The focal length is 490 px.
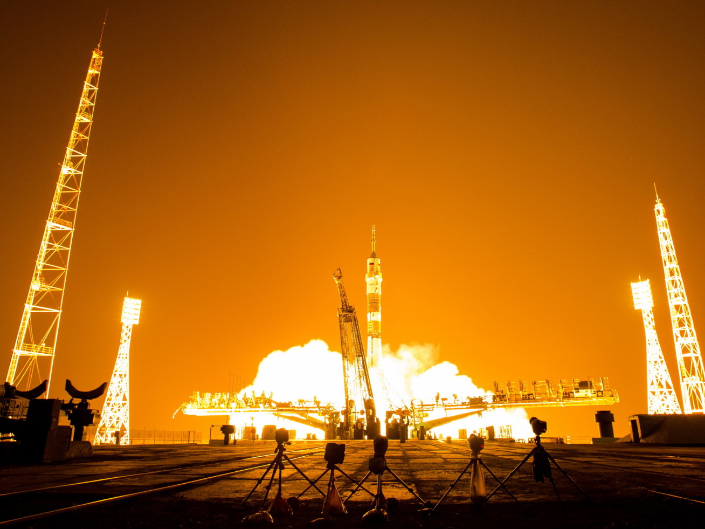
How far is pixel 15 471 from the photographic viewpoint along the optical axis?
14081 mm

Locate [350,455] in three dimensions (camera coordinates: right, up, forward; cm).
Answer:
(-10, -929, 2381)

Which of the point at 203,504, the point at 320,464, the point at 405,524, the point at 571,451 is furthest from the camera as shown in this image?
the point at 571,451

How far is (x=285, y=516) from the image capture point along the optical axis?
7384 millimetres

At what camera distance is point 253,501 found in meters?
8.63

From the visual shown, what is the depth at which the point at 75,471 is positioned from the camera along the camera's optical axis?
1425 centimetres

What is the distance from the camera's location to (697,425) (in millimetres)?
32122

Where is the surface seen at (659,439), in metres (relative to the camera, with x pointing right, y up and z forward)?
(19.91, -11.38, 31.86)

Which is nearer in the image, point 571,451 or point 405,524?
point 405,524

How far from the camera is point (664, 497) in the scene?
27.4 ft

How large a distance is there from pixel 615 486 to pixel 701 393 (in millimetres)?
83425

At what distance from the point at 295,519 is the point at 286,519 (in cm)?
13

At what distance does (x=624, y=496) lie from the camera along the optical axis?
344 inches

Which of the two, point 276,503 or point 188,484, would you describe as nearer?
point 276,503

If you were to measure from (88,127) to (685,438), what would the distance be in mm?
73067

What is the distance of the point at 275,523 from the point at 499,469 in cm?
989

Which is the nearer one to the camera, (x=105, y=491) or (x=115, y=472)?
(x=105, y=491)

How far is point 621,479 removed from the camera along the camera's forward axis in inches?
452

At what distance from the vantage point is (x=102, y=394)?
24.4 meters

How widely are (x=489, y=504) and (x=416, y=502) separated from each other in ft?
3.98

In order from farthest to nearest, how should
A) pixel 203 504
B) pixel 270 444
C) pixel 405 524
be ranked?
pixel 270 444 > pixel 203 504 > pixel 405 524

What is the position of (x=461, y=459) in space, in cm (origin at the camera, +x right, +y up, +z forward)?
(438, -788, 1981)

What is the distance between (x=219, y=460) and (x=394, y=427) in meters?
46.0
